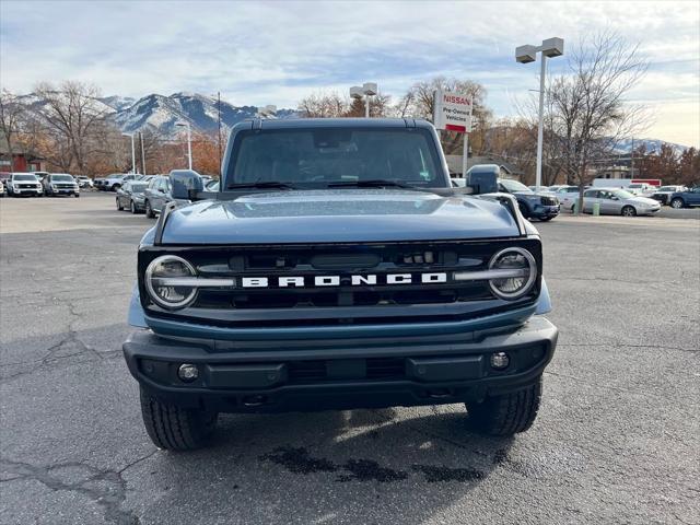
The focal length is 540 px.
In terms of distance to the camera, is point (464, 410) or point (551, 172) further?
point (551, 172)

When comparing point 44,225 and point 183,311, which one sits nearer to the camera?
point 183,311

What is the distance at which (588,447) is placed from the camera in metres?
3.03

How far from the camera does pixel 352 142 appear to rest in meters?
3.96

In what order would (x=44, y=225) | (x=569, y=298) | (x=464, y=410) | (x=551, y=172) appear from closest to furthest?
(x=464, y=410) < (x=569, y=298) < (x=44, y=225) < (x=551, y=172)

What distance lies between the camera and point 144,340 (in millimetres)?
2379

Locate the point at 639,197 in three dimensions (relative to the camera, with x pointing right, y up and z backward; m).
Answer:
(14.26, 3.21, -26.42)

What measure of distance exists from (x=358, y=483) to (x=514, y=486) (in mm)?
773

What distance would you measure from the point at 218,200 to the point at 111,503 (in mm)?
1768

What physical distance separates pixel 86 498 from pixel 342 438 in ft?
4.49

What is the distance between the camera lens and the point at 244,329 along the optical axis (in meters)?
2.25

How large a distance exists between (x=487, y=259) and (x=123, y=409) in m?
2.67

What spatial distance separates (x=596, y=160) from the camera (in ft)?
92.8

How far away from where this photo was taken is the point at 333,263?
7.55 ft

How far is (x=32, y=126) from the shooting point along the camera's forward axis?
73375 mm

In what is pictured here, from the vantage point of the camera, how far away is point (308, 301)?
2.34m

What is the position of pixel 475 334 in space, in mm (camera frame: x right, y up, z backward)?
(540, -309, -2312)

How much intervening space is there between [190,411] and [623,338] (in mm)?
4144

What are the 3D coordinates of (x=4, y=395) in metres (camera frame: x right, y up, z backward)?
(-2.50, -0.96, -3.89)

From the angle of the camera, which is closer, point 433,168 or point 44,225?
point 433,168

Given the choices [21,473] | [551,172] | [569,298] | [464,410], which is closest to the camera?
[21,473]

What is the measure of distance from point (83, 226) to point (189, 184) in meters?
15.6

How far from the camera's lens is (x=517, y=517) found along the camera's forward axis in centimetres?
240
